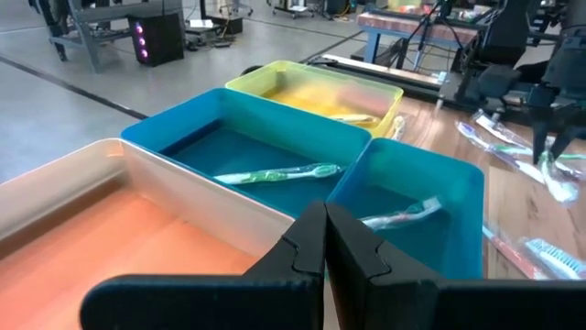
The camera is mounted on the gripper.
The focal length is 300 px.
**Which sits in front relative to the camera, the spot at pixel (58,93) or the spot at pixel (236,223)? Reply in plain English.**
Closer: the spot at pixel (236,223)

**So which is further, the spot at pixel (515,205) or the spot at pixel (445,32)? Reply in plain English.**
The spot at pixel (445,32), I'd say.

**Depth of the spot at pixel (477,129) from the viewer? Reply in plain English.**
Depth: 0.555 m.

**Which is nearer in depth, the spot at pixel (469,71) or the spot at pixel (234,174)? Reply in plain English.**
That would be the spot at pixel (234,174).

